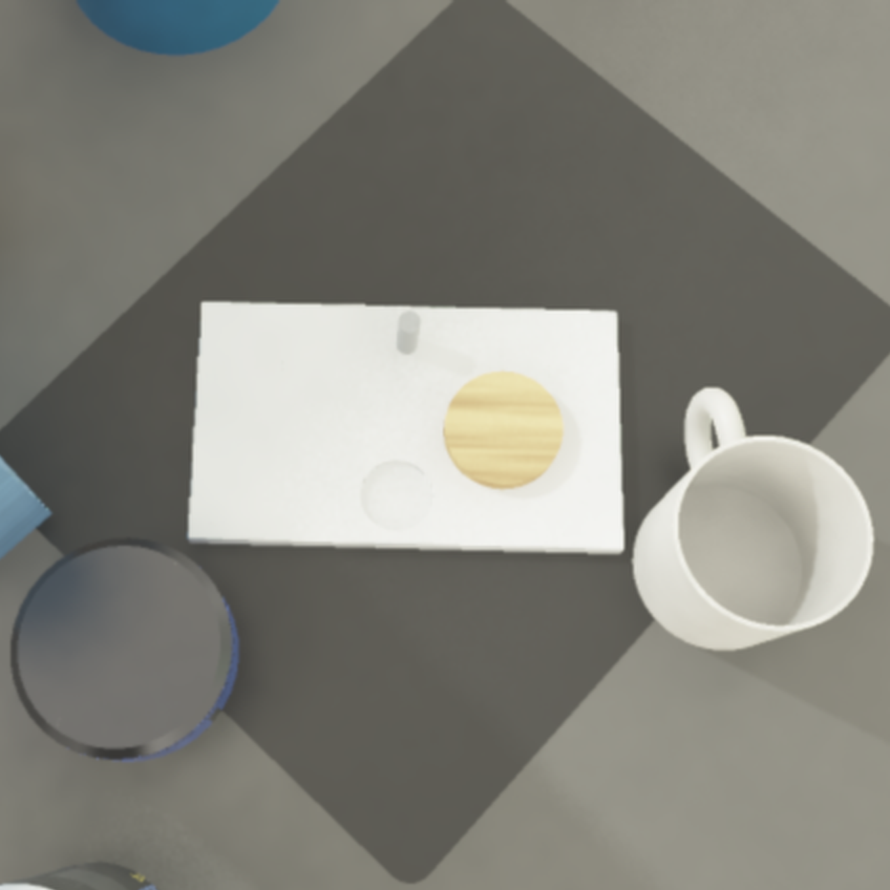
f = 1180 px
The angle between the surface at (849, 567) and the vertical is 1 degree.
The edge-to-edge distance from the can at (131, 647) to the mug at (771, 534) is 16.5 centimetres.
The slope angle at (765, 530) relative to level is 0 degrees.
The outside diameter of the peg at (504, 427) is 4.9 centimetres.
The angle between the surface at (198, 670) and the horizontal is 0 degrees.
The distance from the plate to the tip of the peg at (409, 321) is 2.5 centimetres.
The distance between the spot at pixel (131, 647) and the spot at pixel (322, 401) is 13.1 centimetres.
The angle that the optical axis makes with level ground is 73 degrees.
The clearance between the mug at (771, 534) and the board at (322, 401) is 0.6 centimetres.
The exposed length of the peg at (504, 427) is 0.8 centimetres.
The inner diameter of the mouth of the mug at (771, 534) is 6.9 centimetres.
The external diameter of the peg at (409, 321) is 0.9 centimetres.
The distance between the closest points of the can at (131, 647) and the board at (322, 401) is 0.9 centimetres.
